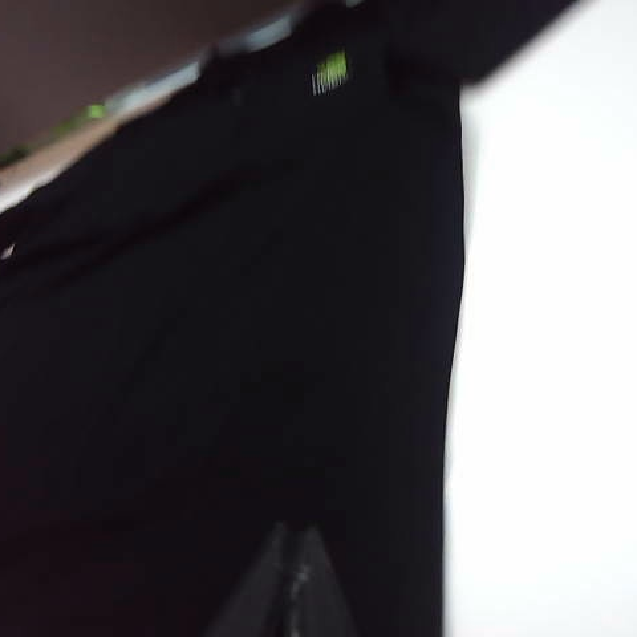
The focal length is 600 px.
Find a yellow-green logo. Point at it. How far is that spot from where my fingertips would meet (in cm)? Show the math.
Where the fingertips would meet: pixel (297, 551), depth ≈ 9.6 cm
Yellow-green logo: pixel (333, 72), depth ≈ 50.9 cm
Forward = object depth - fingertip depth = 50.9 - 9.6 = 41.3 cm
Right of the fingertips ≈ -0.8 cm
Down from the fingertips ≈ -24.2 cm
Total distance = √(forward² + right² + down²) = √(41.3² + (-0.8)² + (-24.2)²) = 47.9 cm
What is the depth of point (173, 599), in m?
0.226
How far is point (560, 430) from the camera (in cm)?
20.0
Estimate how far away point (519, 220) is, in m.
0.281
